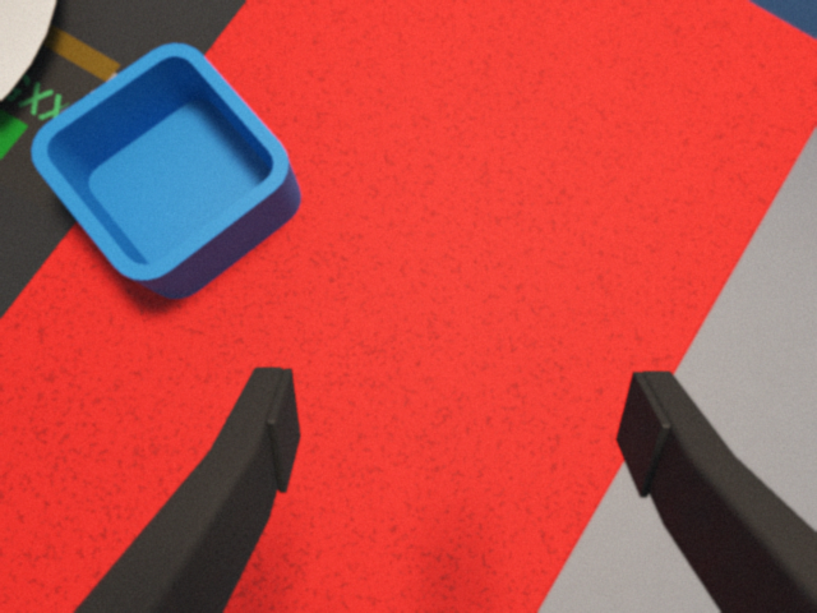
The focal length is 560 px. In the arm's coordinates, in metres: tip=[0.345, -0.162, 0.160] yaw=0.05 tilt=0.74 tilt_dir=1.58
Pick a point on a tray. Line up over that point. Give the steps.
Tray: pixel (169, 171)
Where the gripper would land if lowered vertically: (421, 414)
Error right in the picture ≈ -0.138 m
Error up in the picture ≈ 0.127 m
Picture right, in the arm's axes = (cos(yaw), sin(yaw)) = (cos(0.05), sin(0.05)) = (0.999, 0.050)
Picture up, in the arm's axes = (-sin(yaw), cos(yaw)) = (-0.050, 0.999)
Move = error right × picture right + error up × picture up = -0.138 × (0.999, 0.050) + 0.127 × (-0.050, 0.999) = (-0.144, 0.120) m
Goal = tip + move = (0.345, -0.162) + (-0.144, 0.120) = (0.201, -0.042) m
Length of the move = √((-0.144)² + 0.120²) = 0.187 m
Lined up before the move (within 0.02 m)? 0.187 ≥ 0.02, so no
